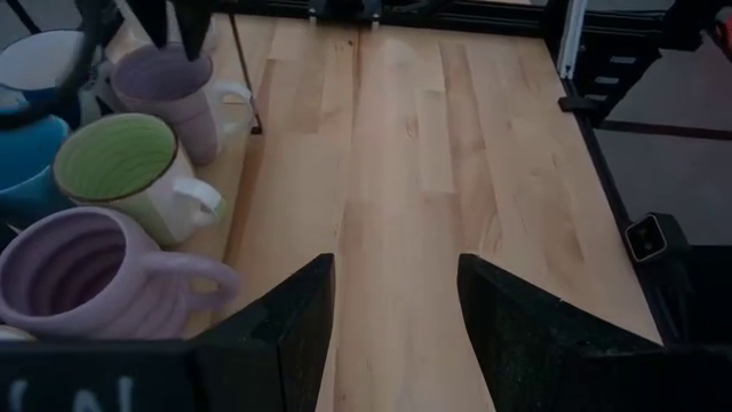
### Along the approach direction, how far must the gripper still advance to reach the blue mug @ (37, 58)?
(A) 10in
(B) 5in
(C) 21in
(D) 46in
(A) 10in

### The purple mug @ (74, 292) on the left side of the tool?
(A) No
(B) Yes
(B) Yes

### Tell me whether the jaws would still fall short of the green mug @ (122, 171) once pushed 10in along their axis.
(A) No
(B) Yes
(A) No

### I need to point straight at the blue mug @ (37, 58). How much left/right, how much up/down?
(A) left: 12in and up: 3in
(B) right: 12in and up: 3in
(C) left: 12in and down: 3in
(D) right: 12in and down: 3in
(A) left: 12in and up: 3in

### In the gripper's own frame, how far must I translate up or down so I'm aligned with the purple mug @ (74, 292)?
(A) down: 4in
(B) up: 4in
(A) down: 4in

